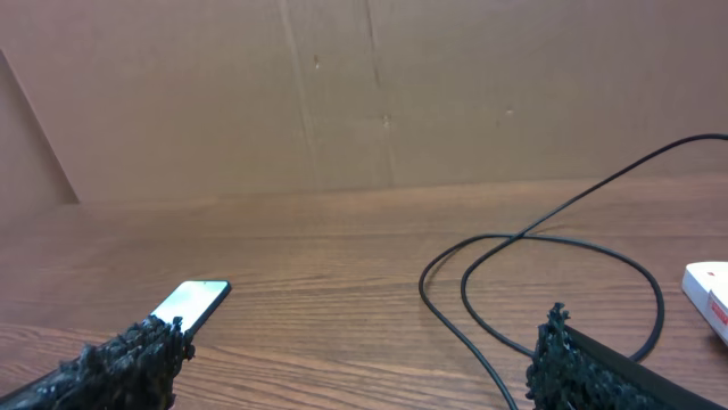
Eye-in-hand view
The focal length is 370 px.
> How far forward is the white plug at pixel <706, 273>, measured from the fingertips along where the gripper points? Measure in centimeters. Tell me briefly.
Looks like 18.7 cm.
> does the gripper need to shift right to line up with the white plug at pixel <706, 273>
yes
> Tell me whether the phone at pixel <196, 297> is left or right of the end effector. Tell me briefly.
Going by the photo, left.
> Along the gripper's pointing direction, would the phone at pixel <196, 297> lie beyond a 50 cm advance?
no
